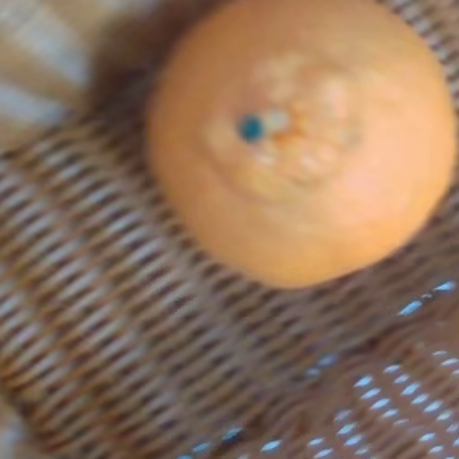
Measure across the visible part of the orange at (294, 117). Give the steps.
True size ≈ 8.3 cm
Edges: (225, 5), (380, 257)
Size in pixels = √((380 - 225)² + (257 - 5)²) = 296 px
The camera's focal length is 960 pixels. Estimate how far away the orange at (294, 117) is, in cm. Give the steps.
Distance from the camera = focal length · true size / size in pixels = 960 · 8.3 / 296 = 26.9 cm
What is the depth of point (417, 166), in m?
0.257
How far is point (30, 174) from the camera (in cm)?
31.5
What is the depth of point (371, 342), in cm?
32.0
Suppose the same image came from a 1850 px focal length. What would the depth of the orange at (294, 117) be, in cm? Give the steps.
Distance from the camera = focal length · true size / size in pixels = 1850 · 8.3 / 296 = 51.9 cm
